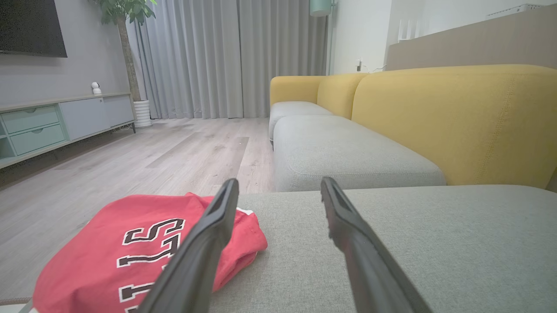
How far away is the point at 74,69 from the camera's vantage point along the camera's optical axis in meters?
2.176

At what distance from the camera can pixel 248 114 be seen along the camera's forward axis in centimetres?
379.8

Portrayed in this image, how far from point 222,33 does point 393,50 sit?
274.1cm

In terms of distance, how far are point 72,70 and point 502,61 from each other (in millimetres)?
3455

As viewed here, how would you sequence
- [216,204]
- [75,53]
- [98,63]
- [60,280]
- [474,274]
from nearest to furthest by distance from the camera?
1. [216,204]
2. [60,280]
3. [474,274]
4. [75,53]
5. [98,63]

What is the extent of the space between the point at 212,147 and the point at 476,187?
6.447 ft

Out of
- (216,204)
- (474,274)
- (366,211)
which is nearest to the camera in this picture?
(216,204)

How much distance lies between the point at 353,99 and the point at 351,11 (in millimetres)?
1469

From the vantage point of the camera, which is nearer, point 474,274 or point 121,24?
point 474,274

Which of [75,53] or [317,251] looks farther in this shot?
[75,53]

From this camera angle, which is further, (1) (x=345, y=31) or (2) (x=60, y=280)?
(1) (x=345, y=31)

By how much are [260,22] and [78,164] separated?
3.110 m

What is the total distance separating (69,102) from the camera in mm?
1727

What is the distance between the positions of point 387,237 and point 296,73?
3.698 metres

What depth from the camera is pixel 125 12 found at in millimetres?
2564

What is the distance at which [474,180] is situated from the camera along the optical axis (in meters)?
0.666

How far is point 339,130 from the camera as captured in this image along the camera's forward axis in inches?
44.46

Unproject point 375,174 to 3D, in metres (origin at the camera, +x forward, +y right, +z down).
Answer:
(0.685, 0.314, 0.029)

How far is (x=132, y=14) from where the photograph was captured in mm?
2572

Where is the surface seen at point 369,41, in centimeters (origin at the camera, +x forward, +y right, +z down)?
(198.5, 86.2, -118.5)

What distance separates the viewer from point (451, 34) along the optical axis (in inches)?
42.88

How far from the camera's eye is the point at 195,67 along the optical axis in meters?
3.486

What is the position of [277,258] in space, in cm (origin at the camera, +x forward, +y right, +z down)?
(29.5, -0.1, 12.8)
